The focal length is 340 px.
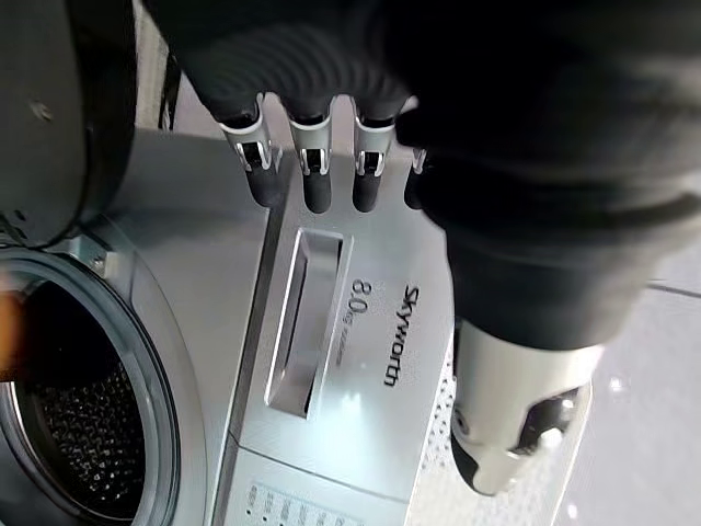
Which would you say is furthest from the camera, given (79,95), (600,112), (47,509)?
(47,509)

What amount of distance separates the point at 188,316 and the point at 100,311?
99 millimetres

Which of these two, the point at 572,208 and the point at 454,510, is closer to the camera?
the point at 572,208

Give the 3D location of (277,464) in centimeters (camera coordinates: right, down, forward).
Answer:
(-6.5, 14.3, 26.9)

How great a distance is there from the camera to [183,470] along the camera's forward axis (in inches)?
11.84

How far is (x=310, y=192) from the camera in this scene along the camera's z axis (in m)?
0.19

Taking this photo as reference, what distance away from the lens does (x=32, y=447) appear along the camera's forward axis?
0.47 metres

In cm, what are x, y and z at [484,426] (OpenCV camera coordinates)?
(3.5, 4.0, 9.5)

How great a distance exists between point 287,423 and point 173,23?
0.26m

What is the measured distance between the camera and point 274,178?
17.5 centimetres

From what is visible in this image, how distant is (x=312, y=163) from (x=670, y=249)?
14.3 centimetres

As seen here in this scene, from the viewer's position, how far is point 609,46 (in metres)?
0.04

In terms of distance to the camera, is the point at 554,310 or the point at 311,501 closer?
the point at 554,310

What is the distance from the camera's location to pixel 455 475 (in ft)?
0.97

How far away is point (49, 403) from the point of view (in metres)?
0.46

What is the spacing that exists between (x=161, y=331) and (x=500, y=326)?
300 millimetres

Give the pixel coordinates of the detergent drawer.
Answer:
(301,323)

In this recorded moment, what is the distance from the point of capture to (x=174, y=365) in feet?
0.96
